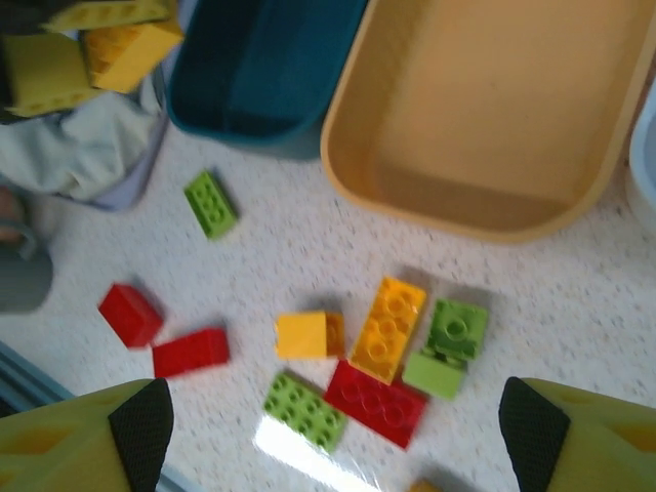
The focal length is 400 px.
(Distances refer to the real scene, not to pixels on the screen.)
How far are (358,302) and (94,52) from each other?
0.227 metres

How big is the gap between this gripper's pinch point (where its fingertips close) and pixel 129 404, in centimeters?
4.3

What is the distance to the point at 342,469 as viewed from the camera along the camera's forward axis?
0.279m

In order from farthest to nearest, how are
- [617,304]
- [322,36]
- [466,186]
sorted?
[322,36] → [466,186] → [617,304]

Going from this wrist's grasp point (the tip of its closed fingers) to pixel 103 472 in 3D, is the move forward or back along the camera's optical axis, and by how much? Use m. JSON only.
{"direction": "back", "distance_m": 0.025}

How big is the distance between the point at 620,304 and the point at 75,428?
0.882 feet

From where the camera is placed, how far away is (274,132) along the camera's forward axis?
36.1cm

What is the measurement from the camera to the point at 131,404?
0.077m

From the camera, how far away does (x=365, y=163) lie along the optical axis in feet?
0.985

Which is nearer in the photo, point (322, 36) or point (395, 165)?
point (395, 165)

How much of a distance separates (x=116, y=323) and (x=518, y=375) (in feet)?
1.107

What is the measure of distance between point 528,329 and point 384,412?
104mm

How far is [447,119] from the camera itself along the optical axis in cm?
29.5

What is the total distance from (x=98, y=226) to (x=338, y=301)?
30.5cm

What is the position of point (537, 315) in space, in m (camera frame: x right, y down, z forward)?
(0.130, 0.041, 0.248)

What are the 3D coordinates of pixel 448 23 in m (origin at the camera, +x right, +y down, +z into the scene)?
(0.092, -0.177, 0.309)

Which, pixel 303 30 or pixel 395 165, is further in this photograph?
pixel 303 30

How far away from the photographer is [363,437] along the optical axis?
278mm

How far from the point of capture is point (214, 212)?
0.362m

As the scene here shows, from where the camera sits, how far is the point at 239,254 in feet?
1.161

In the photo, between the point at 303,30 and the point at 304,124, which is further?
the point at 303,30

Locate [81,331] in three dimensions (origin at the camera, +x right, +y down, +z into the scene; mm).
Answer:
(-263, 86, 421)

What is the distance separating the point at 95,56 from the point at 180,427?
28.9cm

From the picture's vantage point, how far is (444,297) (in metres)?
0.274

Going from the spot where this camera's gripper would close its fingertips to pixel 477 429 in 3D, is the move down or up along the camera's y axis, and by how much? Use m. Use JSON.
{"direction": "down", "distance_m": 0.078}

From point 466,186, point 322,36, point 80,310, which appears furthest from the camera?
point 80,310

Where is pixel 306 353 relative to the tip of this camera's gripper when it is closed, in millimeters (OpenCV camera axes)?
(-17, 36, 181)
